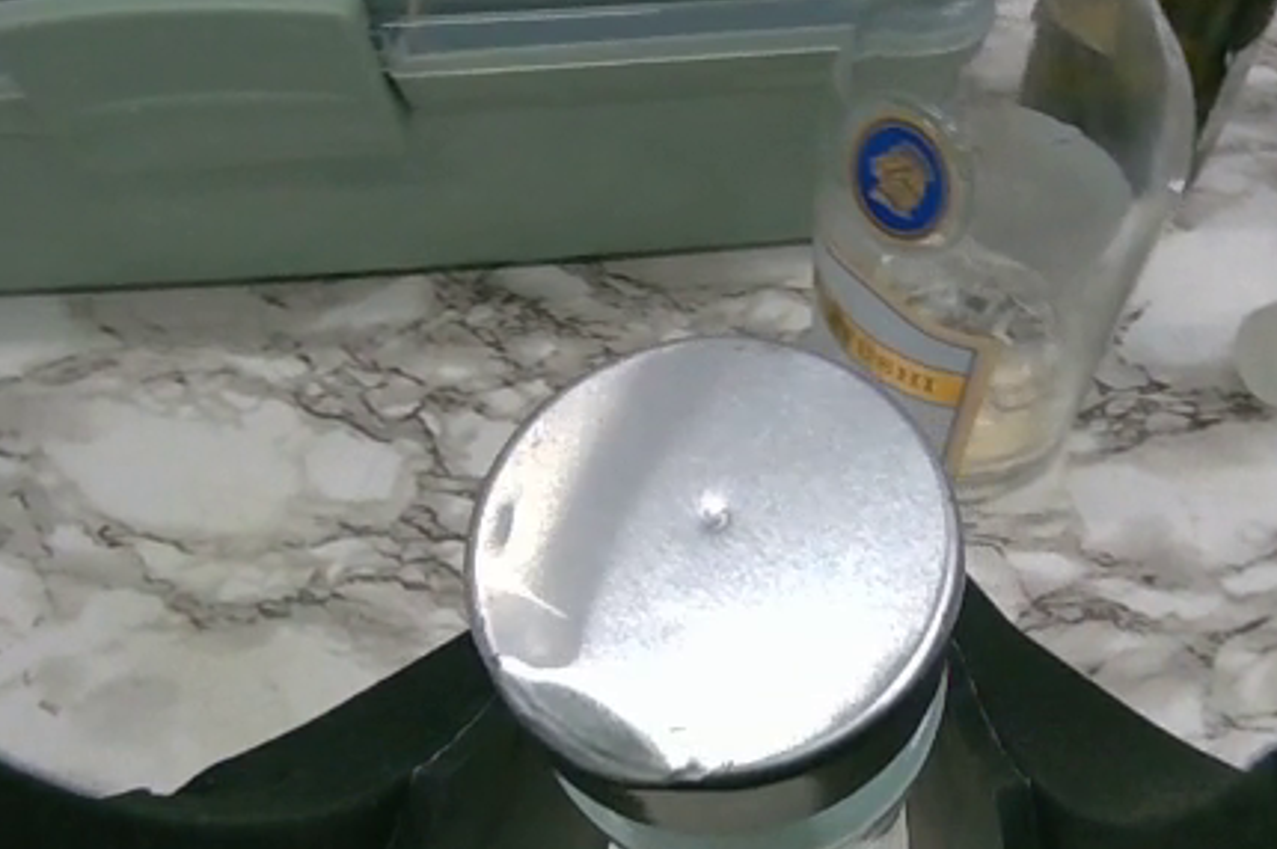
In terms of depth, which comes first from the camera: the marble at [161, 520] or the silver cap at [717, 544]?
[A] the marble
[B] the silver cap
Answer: B
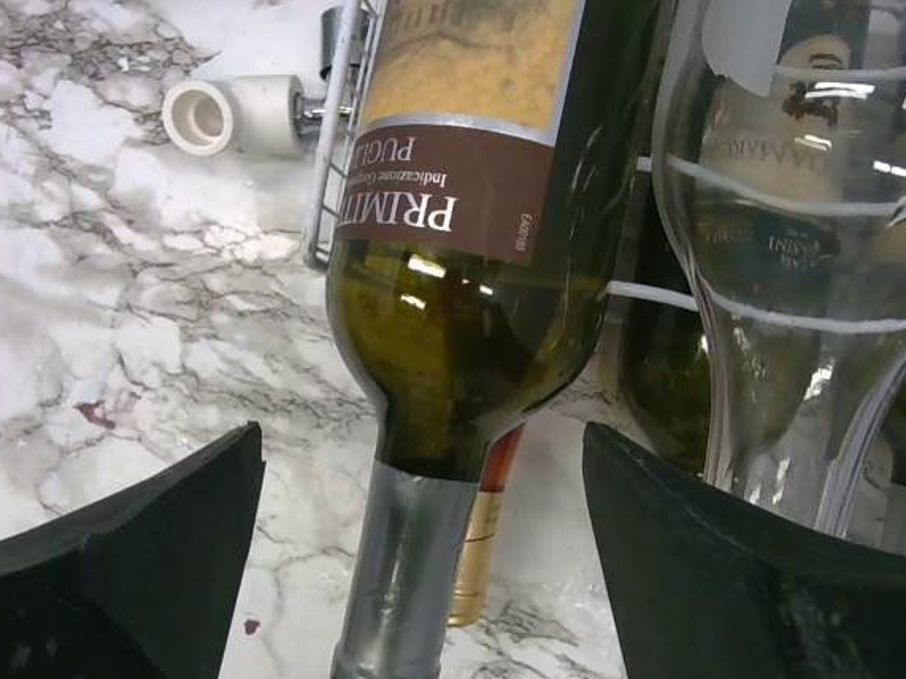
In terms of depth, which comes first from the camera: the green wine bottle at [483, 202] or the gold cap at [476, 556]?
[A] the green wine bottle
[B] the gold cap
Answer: A
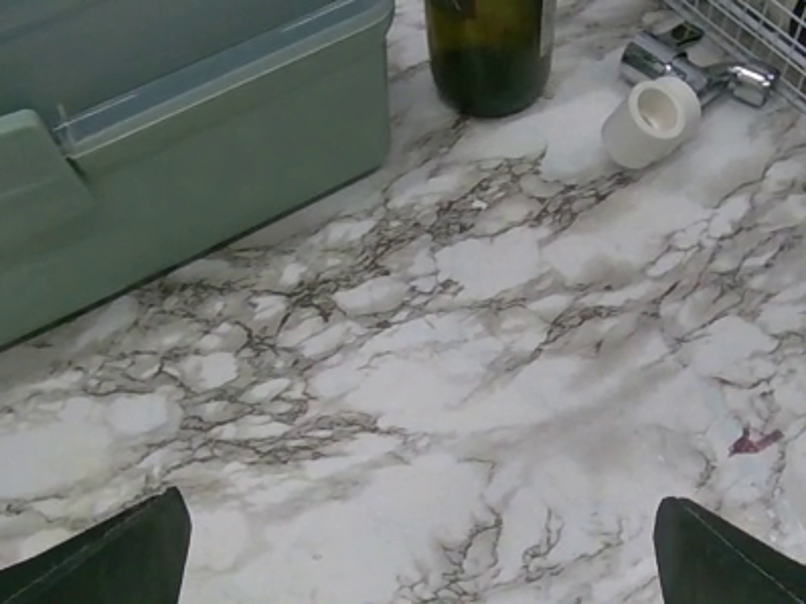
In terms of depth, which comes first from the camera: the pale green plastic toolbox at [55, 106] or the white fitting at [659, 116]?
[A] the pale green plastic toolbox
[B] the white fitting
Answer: A
